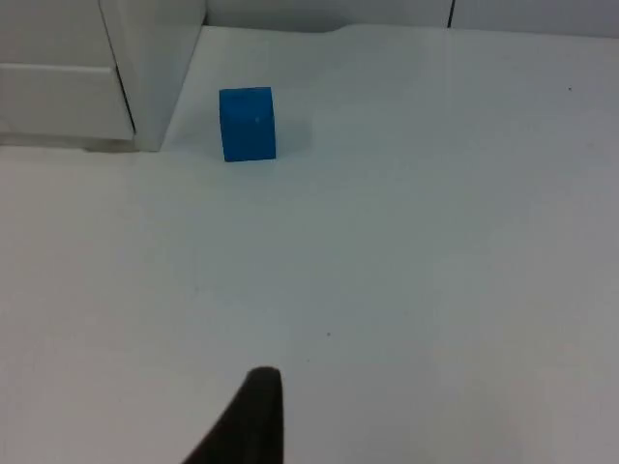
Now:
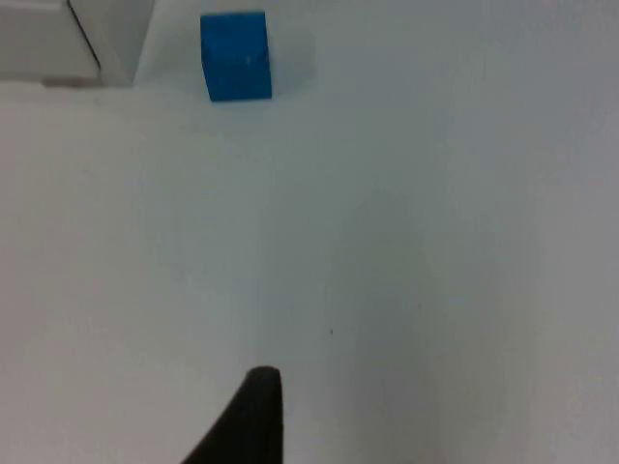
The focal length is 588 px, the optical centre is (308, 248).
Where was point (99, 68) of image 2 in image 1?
[134, 132]
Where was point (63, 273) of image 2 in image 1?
[93, 285]
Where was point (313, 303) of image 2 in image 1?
[314, 305]
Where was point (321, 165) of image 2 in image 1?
[318, 204]
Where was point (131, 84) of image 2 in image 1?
[159, 150]
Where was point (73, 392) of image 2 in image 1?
[97, 378]
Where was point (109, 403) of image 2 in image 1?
[130, 386]
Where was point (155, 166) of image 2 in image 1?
[177, 206]
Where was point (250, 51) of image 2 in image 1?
[259, 113]
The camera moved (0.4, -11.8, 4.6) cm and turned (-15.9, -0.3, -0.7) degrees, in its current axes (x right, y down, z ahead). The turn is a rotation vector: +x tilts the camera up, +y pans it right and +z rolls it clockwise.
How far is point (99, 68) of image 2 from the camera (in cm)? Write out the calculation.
Same point in image 1: (134, 132)
Lens distortion: small
Without the rotation = (134, 132) rotated by (15.9, 0.3, 0.7) degrees = (122, -54)
Shift in y = -54 − 68 = -122 px
Pixels from centre = -54 − 248 = -302 px
Depth = (focal length × move down − pixels from centre × move ahead) ÷ shift = (588 × (-11.8) − (-302) × 4.6) ÷ (-122) = (-6938.4 − (-1389.2)) ÷ (-122) = -5549.2 ÷ (-122) = 45.5 cm
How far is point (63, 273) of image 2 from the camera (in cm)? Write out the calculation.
Same point in image 1: (93, 285)
Lens distortion: small
Without the rotation = (93, 285) rotated by (15.9, 0.3, 0.7) degrees = (92, 117)
Shift in y = 117 − 273 = -156 px
Pixels from centre = 117 − 248 = -131 px
Depth = (focal length × move down − pixels from centre × move ahead) ÷ shift = (588 × (-11.8) − (-131) × 4.6) ÷ (-156) = (-6938.4 − (-602.6)) ÷ (-156) = -6335.8 ÷ (-156) = 40.6 cm
